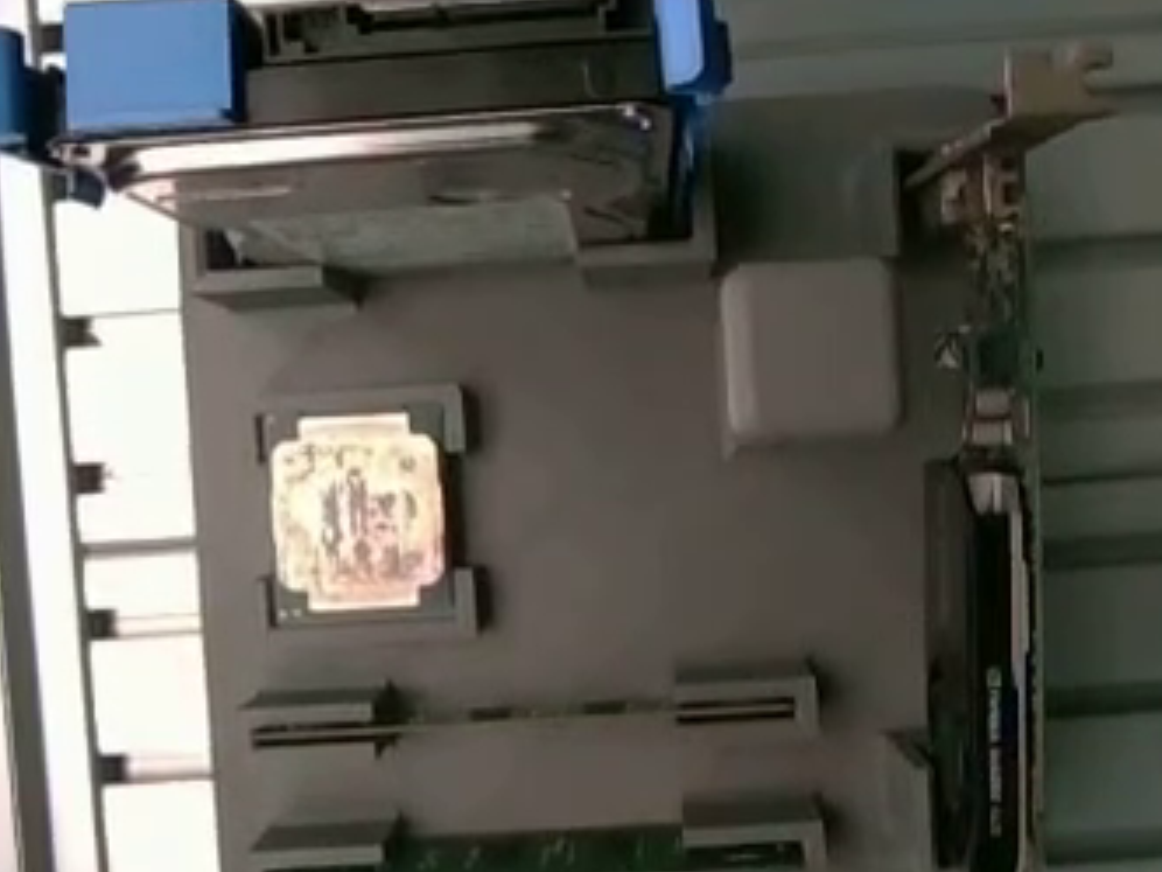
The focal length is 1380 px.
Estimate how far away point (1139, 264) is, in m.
0.365
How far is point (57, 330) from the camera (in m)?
0.373
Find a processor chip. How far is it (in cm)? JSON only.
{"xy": [358, 499], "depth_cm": 34.9}
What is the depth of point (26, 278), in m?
0.372
